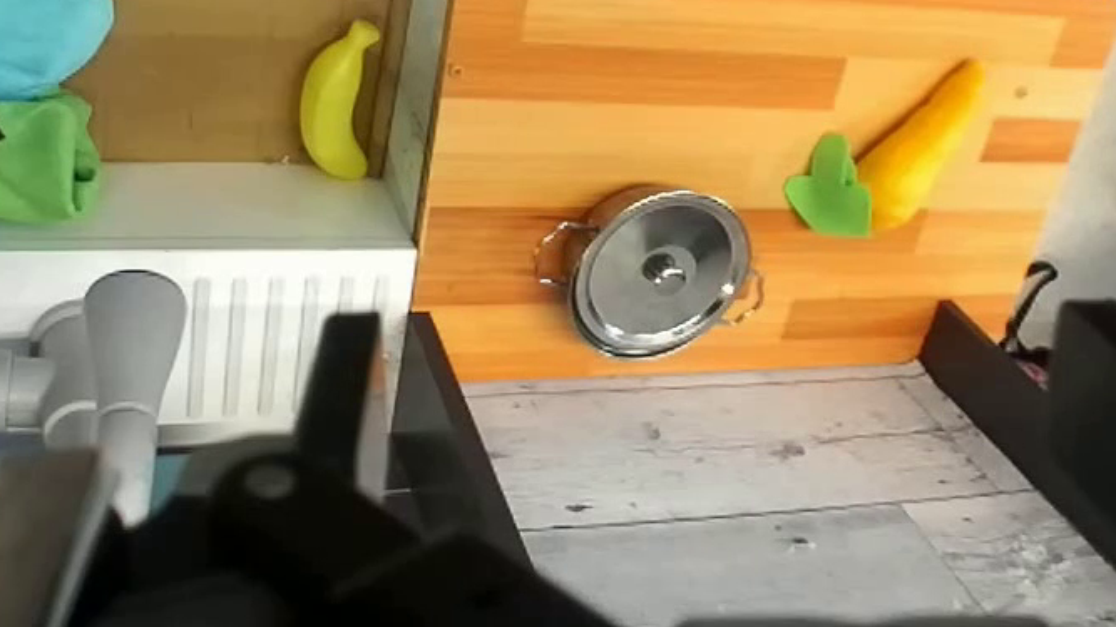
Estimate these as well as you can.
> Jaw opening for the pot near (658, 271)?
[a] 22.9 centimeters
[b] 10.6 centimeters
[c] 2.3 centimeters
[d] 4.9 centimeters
[b]
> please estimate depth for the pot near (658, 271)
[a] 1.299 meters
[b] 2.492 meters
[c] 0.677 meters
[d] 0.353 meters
[c]
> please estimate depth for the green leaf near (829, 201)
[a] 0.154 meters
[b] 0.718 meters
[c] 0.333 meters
[b]
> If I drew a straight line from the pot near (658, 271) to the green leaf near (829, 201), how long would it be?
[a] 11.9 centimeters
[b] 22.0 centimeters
[a]
